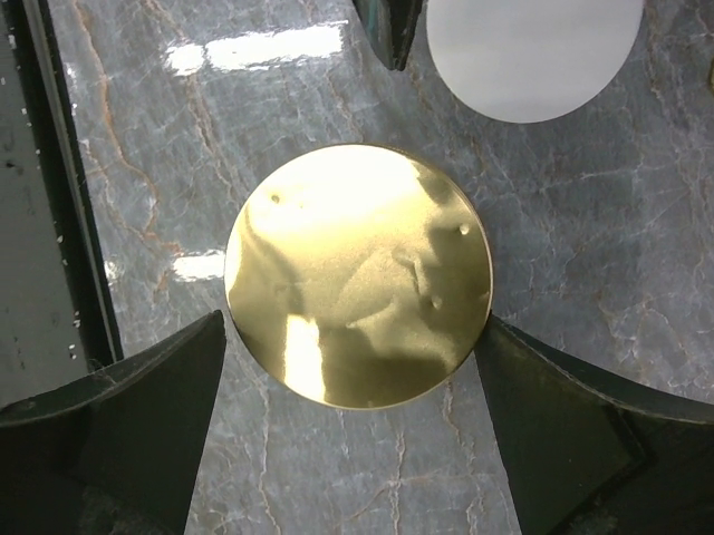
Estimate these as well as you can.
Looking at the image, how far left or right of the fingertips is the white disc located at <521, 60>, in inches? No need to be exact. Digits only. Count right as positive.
3

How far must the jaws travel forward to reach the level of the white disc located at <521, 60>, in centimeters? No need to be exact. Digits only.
9

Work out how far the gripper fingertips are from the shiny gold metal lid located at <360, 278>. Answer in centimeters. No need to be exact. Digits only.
3

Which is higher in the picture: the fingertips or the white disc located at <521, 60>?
the white disc located at <521, 60>

